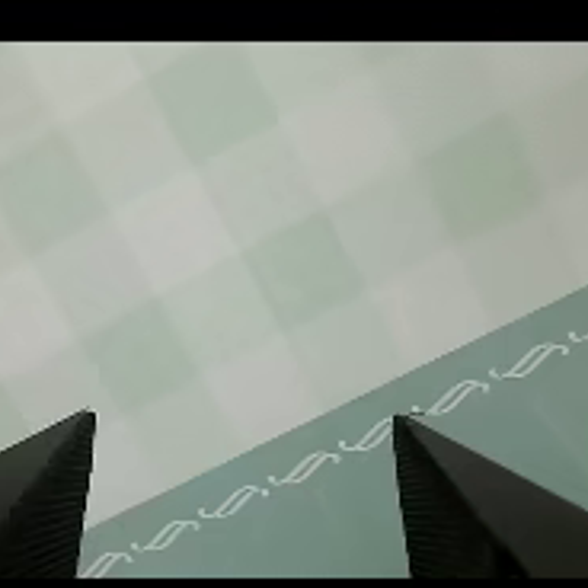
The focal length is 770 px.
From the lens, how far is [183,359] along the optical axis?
1.067 ft

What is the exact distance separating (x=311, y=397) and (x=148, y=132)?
0.425ft

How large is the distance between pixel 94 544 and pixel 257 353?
0.117 meters

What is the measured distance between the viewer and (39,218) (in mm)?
314

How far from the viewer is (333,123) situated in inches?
12.13

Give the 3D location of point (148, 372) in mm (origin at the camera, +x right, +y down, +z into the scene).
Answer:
(-62, 34, 326)

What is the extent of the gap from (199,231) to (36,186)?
0.069 metres

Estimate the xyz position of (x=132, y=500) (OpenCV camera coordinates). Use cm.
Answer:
(-7.2, 9.2, 33.6)

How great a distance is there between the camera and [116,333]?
323 millimetres

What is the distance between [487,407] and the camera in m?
0.330

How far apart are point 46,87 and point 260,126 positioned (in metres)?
0.087

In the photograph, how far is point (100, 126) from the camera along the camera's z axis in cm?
30.8

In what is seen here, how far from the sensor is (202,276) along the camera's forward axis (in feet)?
1.046

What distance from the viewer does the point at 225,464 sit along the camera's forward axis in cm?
33.4

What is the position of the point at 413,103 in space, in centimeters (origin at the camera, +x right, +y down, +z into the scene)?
(4.7, -7.5, 30.7)

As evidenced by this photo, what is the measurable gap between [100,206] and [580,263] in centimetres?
19.7

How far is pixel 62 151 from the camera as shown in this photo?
1.015ft

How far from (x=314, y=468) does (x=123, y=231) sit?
5.15 inches
